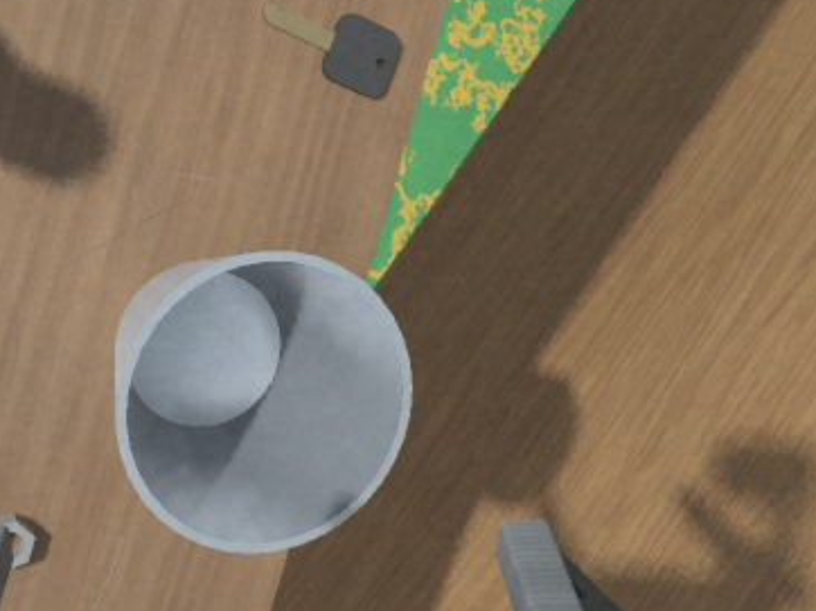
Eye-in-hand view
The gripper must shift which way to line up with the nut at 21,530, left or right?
left

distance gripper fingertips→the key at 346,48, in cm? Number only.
24.6

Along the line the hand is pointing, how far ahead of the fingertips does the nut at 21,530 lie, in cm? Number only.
15.7

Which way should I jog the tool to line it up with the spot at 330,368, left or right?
right

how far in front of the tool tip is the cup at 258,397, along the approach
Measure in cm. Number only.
19.7

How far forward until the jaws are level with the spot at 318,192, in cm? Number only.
22.9

